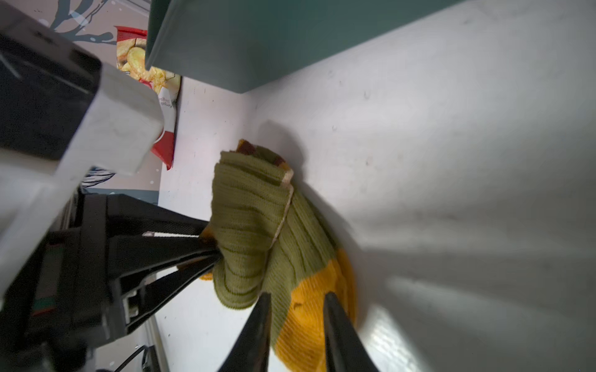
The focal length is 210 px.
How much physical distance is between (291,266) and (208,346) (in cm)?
19.8

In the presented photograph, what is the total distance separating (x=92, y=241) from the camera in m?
0.101

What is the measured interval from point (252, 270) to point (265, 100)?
0.415ft

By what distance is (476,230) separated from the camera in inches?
2.84

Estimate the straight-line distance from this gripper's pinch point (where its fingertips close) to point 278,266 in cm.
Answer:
4.2

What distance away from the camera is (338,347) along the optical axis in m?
0.064

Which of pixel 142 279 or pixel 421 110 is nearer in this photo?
pixel 421 110

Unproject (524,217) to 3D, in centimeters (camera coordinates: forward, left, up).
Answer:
(6.4, -7.0, -1.0)

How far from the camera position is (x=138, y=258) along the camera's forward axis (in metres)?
0.106

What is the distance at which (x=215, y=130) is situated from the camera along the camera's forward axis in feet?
0.873

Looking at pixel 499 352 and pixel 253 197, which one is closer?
pixel 499 352

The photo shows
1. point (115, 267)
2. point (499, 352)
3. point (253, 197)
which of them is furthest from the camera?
point (253, 197)

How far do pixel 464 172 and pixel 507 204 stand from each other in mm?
15

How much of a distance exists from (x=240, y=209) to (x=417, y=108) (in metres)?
0.109

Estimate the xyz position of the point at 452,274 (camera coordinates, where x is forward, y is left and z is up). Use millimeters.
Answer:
(77, -58, -32)

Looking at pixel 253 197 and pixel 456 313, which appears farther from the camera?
pixel 253 197

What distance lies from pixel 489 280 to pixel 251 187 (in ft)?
0.387

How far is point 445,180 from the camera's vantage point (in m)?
0.079

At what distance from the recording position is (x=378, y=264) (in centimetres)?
9.9

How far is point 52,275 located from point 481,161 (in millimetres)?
170

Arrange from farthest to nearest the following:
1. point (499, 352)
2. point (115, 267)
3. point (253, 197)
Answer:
1. point (253, 197)
2. point (115, 267)
3. point (499, 352)

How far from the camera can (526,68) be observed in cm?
6.4

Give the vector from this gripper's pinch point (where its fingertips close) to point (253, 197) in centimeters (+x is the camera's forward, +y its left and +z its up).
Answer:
(4.0, 2.7, 4.2)

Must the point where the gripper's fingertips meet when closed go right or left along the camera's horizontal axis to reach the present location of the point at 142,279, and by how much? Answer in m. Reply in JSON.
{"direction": "left", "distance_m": 0.080}

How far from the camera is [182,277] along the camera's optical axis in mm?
145

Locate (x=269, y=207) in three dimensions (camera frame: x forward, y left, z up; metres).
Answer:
(0.132, 0.017, -0.015)

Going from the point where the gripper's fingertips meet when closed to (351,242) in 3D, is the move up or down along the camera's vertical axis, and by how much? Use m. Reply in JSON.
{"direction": "up", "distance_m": 0.021}
